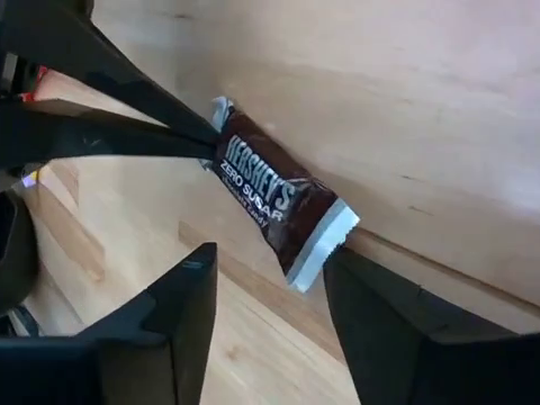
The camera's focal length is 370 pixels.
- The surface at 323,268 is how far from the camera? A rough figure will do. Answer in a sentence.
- In camera coordinates, the surface at 323,268 has a depth of 11 cm.
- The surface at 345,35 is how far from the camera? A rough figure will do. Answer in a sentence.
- In camera coordinates, the surface at 345,35 has a depth of 9 cm.
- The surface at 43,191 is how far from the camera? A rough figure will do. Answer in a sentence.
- In camera coordinates, the surface at 43,191 has a depth of 26 cm.
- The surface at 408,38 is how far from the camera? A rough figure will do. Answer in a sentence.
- In camera coordinates, the surface at 408,38 has a depth of 8 cm.
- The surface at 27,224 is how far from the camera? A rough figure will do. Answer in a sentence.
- In camera coordinates, the surface at 27,224 has a depth of 30 cm.
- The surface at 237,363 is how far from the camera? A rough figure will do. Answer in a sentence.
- In camera coordinates, the surface at 237,363 has a depth of 14 cm.
